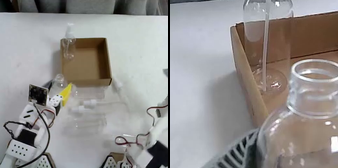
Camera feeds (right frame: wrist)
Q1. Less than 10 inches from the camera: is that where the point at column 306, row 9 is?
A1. nope

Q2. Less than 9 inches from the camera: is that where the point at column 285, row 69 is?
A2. nope

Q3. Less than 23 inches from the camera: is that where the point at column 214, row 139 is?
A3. yep

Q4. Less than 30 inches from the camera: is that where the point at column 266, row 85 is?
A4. yep

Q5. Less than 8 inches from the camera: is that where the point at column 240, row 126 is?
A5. nope

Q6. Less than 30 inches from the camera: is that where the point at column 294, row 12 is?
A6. yep

